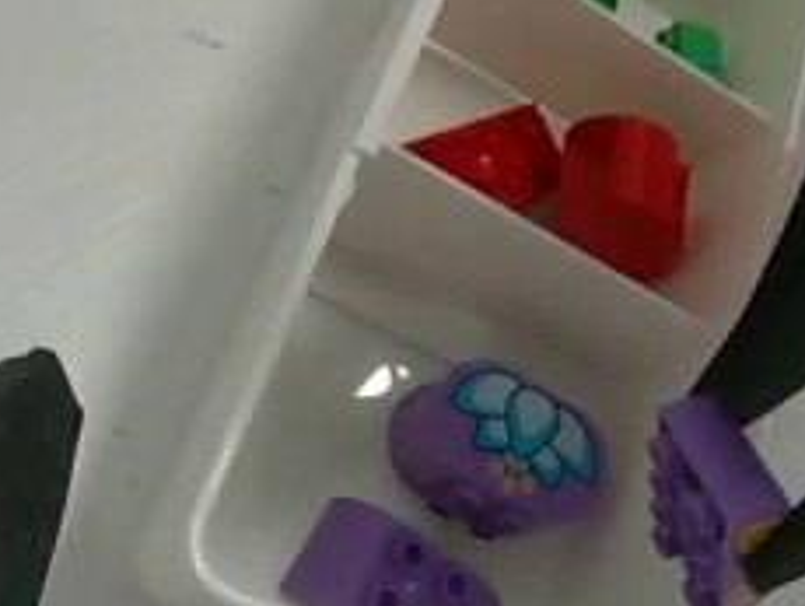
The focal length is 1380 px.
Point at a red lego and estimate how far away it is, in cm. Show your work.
Position in the image: (624, 180)
Endpoints: (562, 193), (684, 202)
Size in the image = √((684 − 562)² + (202 − 193)²) = 122 px
True size ≈ 4.1 cm
Distance from the camera = focal length × true size ÷ size in the image = 1380 × 4.1 ÷ 122 = 46.4 cm
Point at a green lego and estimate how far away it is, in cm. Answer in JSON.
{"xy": [687, 40], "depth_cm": 51.0}
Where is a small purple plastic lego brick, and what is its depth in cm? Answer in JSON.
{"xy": [369, 576], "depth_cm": 38.9}
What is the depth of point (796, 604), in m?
0.486
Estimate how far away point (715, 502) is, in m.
0.317
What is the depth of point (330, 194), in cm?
35.0
